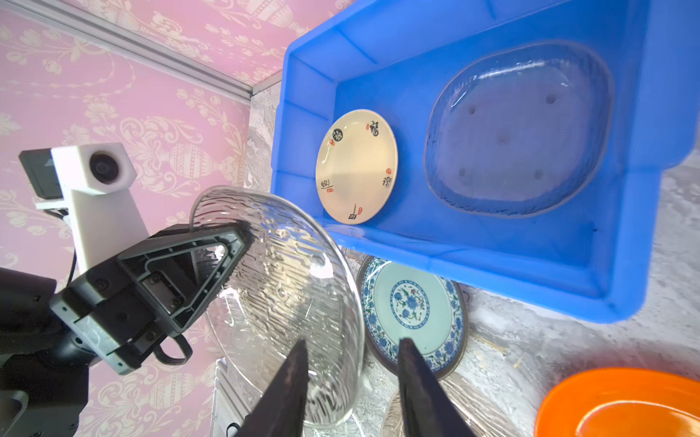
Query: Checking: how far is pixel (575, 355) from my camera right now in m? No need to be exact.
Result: 0.20
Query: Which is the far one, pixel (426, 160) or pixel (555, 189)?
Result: pixel (426, 160)
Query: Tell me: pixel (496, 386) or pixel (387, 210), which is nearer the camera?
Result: pixel (496, 386)
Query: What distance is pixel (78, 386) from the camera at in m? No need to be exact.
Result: 0.20
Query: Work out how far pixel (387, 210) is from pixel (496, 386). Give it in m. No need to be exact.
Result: 0.21
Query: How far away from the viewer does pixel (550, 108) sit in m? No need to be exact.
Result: 0.21
